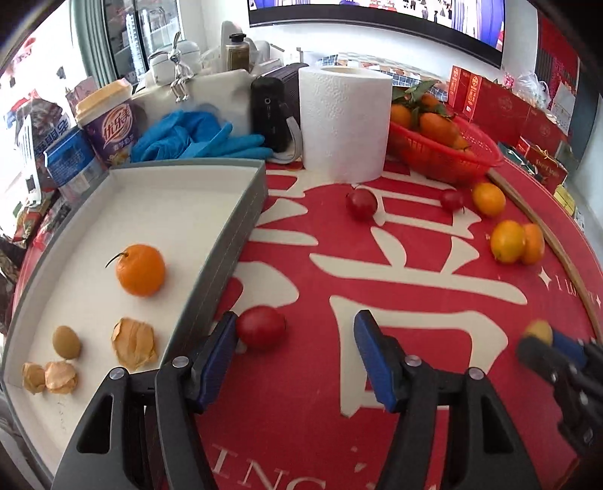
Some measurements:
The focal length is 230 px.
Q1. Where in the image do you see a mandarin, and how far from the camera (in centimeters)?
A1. (140,270), 11.8 cm

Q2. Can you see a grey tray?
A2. Yep.

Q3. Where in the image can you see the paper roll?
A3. (345,121)

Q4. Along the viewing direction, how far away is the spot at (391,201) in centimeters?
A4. Approximately 18.4 cm.

